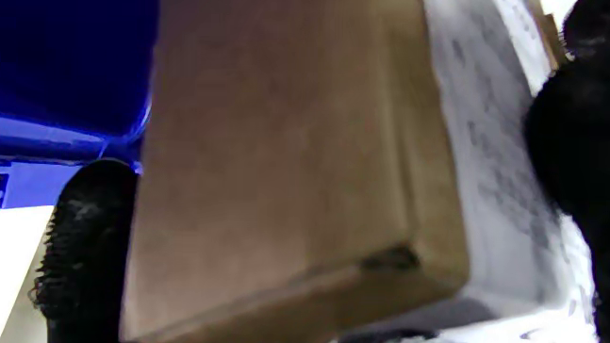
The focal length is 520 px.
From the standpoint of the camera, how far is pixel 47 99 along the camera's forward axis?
0.240 metres

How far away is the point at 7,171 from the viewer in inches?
6.09

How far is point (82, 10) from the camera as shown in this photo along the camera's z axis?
25.6 cm

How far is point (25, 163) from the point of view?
0.533 ft

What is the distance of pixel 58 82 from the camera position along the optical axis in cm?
25.3

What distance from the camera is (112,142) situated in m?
0.233

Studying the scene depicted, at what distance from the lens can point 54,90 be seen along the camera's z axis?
25.0 centimetres

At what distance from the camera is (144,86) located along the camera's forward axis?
0.819ft

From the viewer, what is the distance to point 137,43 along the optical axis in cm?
25.2
